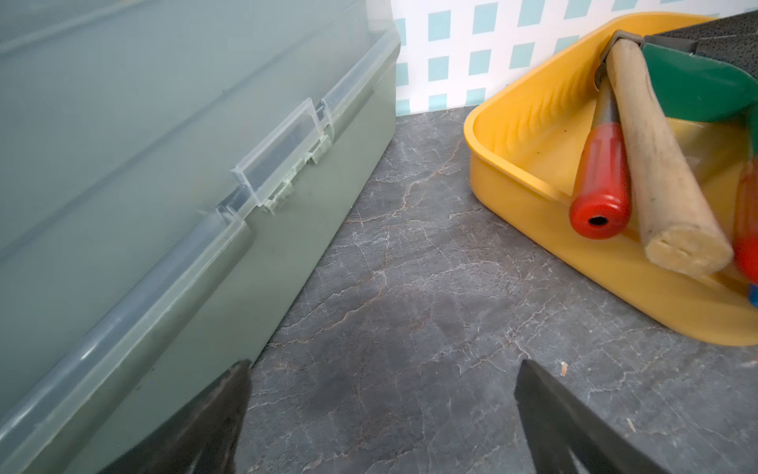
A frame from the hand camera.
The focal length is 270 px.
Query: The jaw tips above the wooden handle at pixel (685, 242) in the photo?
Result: No.
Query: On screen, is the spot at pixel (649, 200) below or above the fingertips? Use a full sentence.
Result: The spot at pixel (649, 200) appears above the fingertips in the image.
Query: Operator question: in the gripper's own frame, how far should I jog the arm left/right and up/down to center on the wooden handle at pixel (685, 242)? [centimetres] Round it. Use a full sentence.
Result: The in-plane displacement from the gripper axis to the wooden handle at pixel (685, 242) amounts to 13 centimetres right and 3 centimetres up.
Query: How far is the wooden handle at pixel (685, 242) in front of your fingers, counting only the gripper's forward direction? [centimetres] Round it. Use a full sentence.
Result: Only counting the approach direction, the wooden handle at pixel (685, 242) is forward of the fingertip plane by 4 centimetres.
